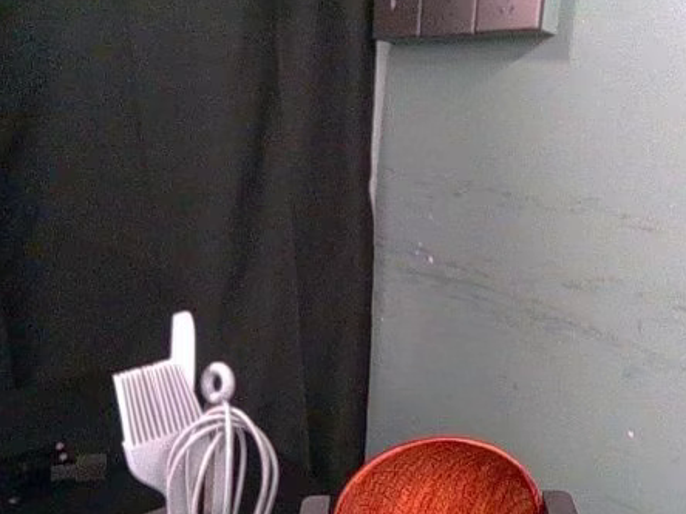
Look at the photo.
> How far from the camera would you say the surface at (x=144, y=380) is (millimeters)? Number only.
270
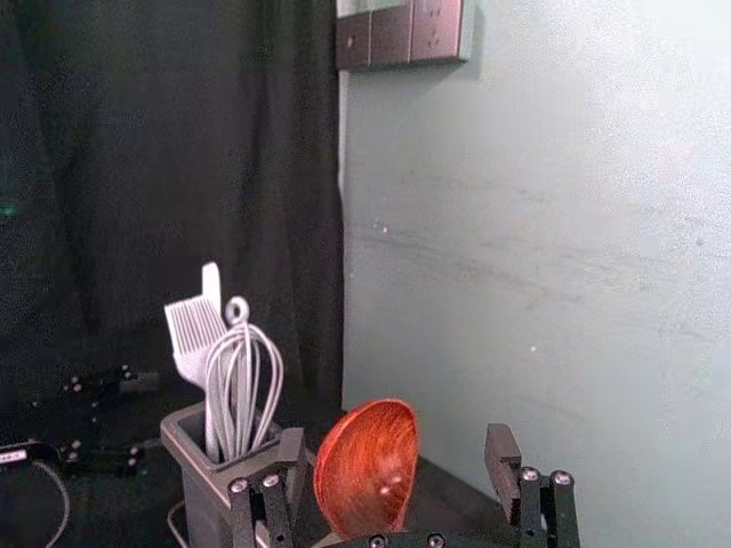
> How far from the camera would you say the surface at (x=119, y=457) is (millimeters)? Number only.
360
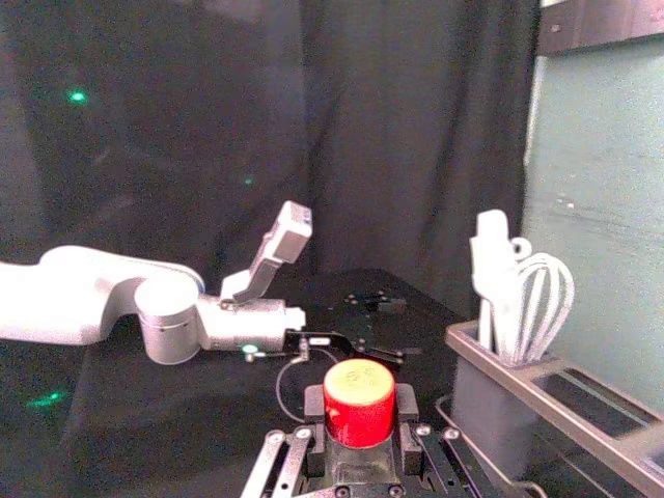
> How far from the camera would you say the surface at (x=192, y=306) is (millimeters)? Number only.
405
